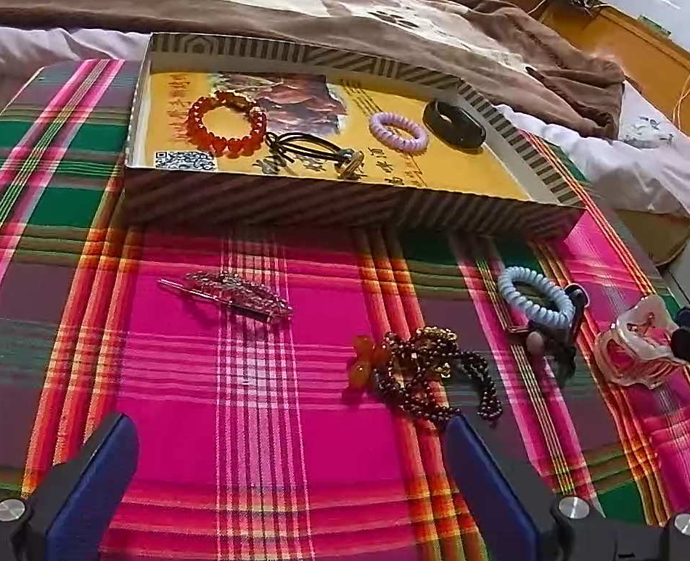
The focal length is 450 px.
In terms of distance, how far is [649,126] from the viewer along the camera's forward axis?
1.021 metres

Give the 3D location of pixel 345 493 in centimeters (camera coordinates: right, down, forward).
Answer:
(0.1, 7.8, 15.1)

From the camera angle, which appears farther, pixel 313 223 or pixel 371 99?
pixel 371 99

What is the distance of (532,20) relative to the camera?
1475 mm

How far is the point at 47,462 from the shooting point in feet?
0.395

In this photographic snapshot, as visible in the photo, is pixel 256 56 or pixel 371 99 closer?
pixel 256 56

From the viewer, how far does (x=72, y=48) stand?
453 mm

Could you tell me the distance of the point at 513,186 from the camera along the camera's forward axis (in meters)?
0.372

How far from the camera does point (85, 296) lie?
17.2 centimetres

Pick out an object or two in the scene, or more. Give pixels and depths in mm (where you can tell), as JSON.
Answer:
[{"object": "silver hair clip", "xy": [228, 295], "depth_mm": 195}, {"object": "orange bead bracelet", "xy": [228, 124]}, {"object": "black cord tie", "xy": [315, 153]}, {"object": "blue coil tie", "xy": [536, 295]}, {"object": "black band", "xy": [454, 124]}, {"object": "purple coil tie", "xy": [400, 133]}]

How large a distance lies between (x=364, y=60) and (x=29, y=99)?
314mm

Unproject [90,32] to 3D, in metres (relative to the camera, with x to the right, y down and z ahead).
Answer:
(-0.336, -0.347, 0.468)

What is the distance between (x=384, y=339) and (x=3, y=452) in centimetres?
16.5

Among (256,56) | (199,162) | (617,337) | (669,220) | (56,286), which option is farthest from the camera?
(669,220)

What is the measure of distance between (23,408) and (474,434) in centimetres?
15.4

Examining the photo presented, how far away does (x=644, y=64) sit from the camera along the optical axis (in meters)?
1.330

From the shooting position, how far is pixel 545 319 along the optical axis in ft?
0.773

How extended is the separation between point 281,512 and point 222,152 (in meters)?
0.218
